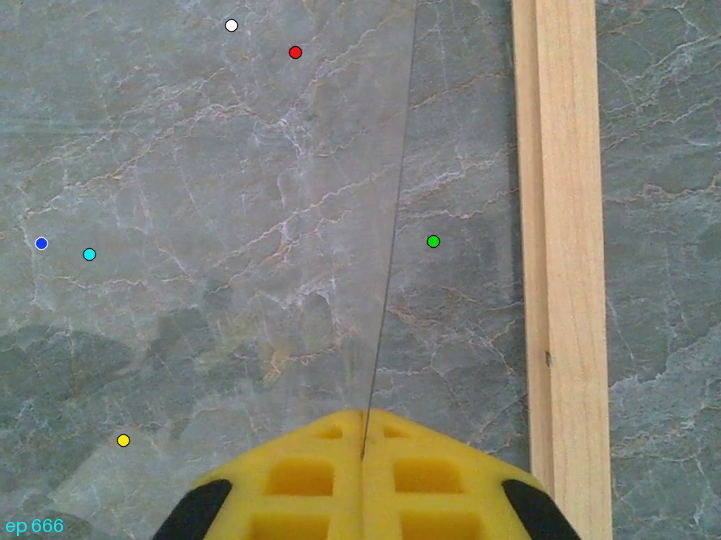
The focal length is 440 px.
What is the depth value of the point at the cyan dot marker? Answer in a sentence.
The distance from the camera to the point at the cyan dot marker comes out to 21.1 centimetres.
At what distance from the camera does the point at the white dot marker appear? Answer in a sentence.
The depth of the point at the white dot marker is 19.0 centimetres.
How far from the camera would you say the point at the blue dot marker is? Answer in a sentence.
The range from the camera to the point at the blue dot marker is 21.6 centimetres.
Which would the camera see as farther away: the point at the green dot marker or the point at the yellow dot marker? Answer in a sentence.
In terms of distance to the camera, between the point at the green dot marker and the point at the yellow dot marker the larger belongs to the point at the yellow dot marker.
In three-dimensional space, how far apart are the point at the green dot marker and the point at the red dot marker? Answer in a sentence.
The direct distance between the point at the green dot marker and the point at the red dot marker works out to 9.8 centimetres.
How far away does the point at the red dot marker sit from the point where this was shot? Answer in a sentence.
The estimated depth of the point at the red dot marker from the camera is 18.4 centimetres.
